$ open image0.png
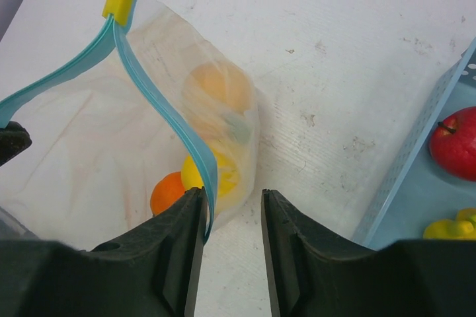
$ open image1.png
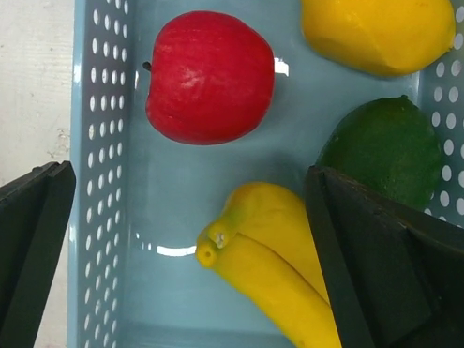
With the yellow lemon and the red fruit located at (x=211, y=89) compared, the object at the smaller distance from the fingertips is the red fruit.
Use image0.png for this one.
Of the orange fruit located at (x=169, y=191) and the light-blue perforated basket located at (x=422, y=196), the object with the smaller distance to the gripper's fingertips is the orange fruit.
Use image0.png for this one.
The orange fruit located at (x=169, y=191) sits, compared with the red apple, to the left in the photo.
